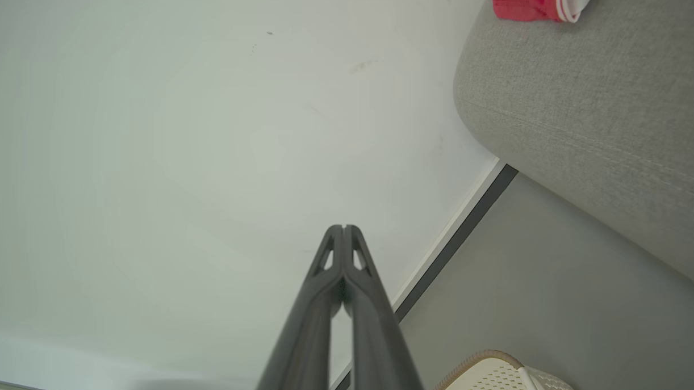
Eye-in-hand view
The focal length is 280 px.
Input: Give me the depth of the spot at pixel (208, 286).
1. 0.69 meters 2. 0.40 meters
Output: 1.
Input: The spot at pixel (93, 298) closer than 0.4 meters to the lens?
1. Yes 2. No
Output: 2.
Input: nearer the camera? the seat @ (585, 103) or the spot at pixel (400, 271)
1. the spot at pixel (400, 271) 2. the seat @ (585, 103)
Output: 2.
